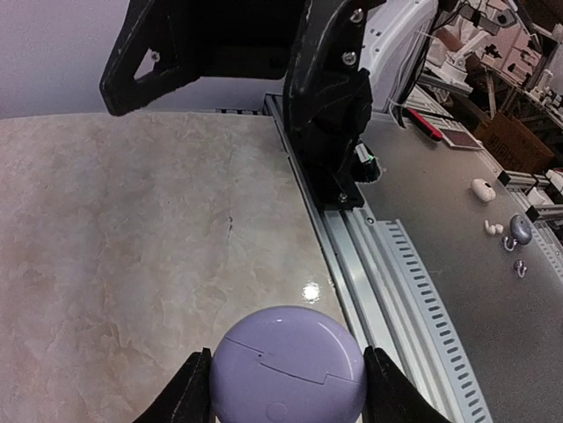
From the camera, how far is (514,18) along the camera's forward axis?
0.46 meters

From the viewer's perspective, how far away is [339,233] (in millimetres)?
369

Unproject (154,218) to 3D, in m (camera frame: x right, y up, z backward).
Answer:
(-0.141, -0.007, -0.324)

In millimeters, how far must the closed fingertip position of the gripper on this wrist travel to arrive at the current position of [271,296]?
200

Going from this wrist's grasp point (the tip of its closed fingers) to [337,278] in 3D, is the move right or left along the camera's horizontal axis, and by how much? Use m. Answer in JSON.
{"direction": "right", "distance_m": 0.057}

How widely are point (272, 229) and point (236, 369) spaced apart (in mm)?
270

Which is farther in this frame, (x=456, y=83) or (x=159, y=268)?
(x=456, y=83)

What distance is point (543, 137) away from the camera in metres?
2.43

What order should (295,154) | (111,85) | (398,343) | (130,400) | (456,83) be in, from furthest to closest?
(456,83) → (295,154) → (398,343) → (130,400) → (111,85)

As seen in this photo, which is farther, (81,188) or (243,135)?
(243,135)

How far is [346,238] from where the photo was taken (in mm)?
365

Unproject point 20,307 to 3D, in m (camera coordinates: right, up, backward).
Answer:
(-0.247, -0.090, -0.210)

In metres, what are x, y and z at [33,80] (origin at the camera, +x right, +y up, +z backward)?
(-0.474, 0.250, -0.422)

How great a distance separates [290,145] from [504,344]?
41.9 cm

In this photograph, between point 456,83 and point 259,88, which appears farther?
point 456,83

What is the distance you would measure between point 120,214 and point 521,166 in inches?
107.90

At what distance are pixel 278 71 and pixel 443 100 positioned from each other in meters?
1.48

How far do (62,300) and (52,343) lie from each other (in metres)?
0.04

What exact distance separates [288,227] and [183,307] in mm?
152

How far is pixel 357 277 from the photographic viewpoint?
32.9cm

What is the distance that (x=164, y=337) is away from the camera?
238 millimetres

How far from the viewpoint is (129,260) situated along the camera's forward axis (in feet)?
0.92

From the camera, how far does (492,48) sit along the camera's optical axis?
9.509 feet

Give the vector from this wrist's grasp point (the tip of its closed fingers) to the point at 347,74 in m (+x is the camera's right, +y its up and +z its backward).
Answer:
(0.029, 0.115, -0.039)

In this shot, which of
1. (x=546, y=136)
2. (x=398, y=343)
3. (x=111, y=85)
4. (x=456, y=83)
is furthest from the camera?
(x=546, y=136)

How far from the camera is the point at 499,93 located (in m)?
2.83

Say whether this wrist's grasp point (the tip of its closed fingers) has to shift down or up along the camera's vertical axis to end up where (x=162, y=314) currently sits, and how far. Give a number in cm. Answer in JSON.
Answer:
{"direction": "down", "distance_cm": 3.9}
